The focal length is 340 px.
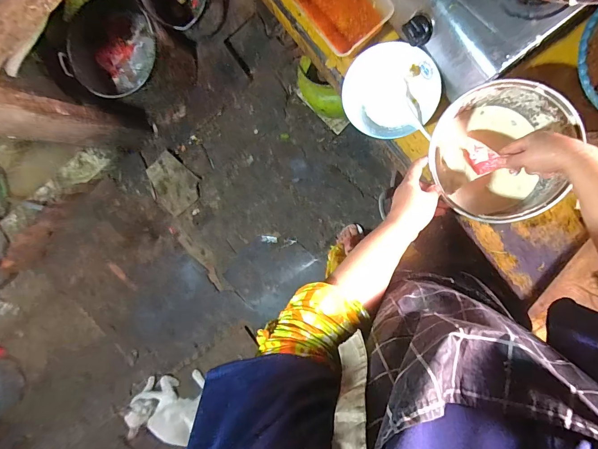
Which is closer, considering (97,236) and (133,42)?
(133,42)

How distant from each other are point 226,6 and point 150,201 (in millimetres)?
816

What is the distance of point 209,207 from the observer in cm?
140.2

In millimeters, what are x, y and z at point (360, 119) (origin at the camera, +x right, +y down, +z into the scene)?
(111, -185, 587)

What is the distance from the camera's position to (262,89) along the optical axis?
4.427ft

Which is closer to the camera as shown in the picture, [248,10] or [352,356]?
[352,356]

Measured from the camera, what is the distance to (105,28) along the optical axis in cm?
134.5

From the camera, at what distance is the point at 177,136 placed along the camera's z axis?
1.456m

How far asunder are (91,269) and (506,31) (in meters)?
1.618

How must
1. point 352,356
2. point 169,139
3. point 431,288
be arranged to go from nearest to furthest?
1. point 352,356
2. point 431,288
3. point 169,139

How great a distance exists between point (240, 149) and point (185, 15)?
0.551 metres

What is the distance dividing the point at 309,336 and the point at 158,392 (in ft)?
4.202

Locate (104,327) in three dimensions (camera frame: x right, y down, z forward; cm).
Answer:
(-81.7, 43.6, 153.3)

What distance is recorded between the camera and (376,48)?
564 millimetres

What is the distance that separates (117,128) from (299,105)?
741mm

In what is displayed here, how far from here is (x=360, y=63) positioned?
57.5 centimetres

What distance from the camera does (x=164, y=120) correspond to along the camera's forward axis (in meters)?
1.442

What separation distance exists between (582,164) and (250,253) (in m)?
1.154

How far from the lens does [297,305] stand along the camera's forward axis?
0.396 m

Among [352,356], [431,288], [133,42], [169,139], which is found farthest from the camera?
[169,139]

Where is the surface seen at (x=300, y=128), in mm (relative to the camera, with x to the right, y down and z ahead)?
(12, -373, 1321)

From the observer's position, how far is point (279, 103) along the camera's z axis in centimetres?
133.5
